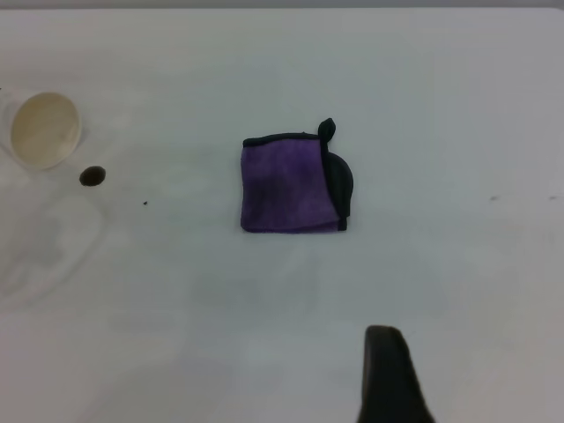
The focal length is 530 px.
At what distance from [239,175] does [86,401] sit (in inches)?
10.72

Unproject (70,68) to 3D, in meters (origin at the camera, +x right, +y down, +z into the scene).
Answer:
(-0.271, -0.194, 0.707)

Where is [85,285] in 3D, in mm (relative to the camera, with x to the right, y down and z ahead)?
(-190, 68, 534)

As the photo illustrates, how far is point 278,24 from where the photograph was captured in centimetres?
73.6

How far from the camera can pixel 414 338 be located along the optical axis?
489 mm

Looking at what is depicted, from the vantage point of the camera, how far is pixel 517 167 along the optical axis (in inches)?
23.10

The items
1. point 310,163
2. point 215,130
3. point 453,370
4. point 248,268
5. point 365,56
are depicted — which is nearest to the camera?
point 453,370

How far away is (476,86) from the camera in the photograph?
0.655 metres

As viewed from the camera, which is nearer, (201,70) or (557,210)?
(557,210)

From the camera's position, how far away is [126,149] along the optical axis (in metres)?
0.627

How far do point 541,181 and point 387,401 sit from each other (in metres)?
0.554

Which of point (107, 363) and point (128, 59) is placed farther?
point (128, 59)

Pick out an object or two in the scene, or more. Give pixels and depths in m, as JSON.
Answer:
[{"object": "cup", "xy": [44, 131], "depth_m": 0.633}, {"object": "rag", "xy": [291, 186], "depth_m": 0.577}, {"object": "stain", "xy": [91, 176], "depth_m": 0.608}]

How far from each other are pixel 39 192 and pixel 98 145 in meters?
0.085

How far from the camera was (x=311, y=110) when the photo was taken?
64.8 cm

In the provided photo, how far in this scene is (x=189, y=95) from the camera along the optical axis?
2.199 ft

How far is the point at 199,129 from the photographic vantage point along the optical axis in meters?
0.639

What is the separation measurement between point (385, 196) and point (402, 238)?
2.08 inches
